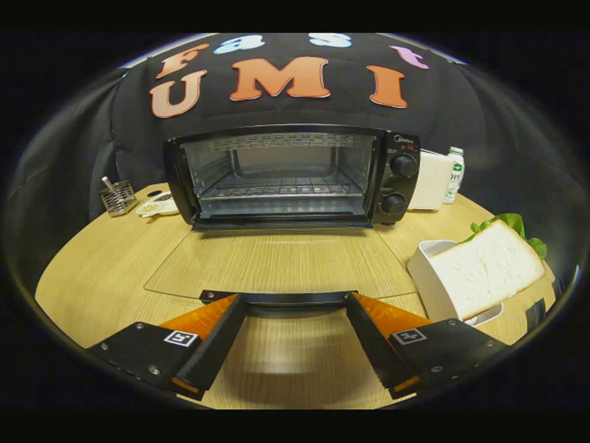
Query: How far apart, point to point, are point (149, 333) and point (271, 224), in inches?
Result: 10.7 inches
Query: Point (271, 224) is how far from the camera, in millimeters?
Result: 328 millimeters
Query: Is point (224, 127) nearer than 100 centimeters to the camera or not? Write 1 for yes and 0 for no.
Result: 1
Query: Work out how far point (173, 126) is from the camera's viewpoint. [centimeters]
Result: 71.7 centimeters
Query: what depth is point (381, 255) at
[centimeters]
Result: 26.9 centimeters
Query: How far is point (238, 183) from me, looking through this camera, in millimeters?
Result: 450 millimeters
